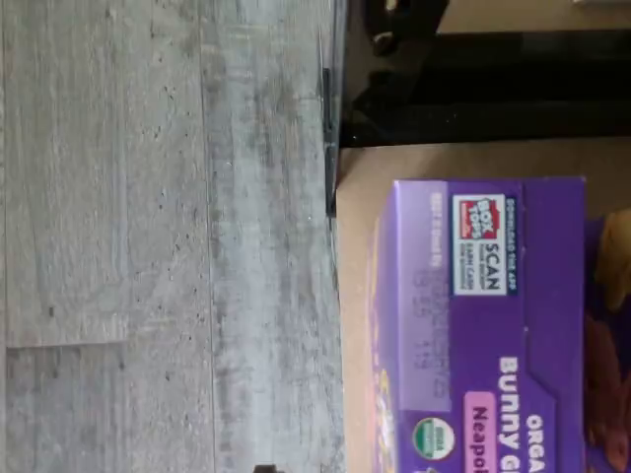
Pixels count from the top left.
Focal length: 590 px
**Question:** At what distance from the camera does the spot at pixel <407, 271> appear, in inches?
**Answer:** That's 5.8 inches.

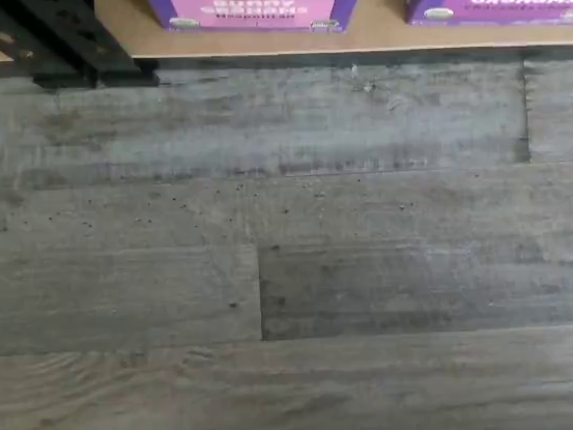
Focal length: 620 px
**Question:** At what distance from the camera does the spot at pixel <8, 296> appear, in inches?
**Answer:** That's 21.5 inches.

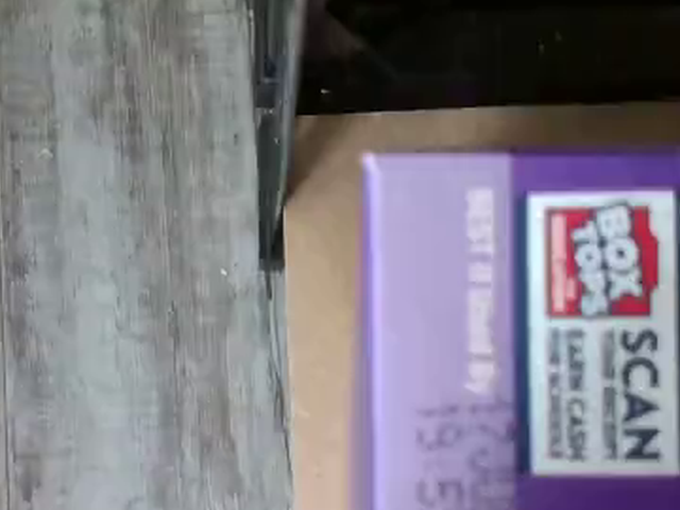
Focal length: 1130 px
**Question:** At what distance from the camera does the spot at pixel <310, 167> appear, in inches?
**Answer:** That's 12.1 inches.

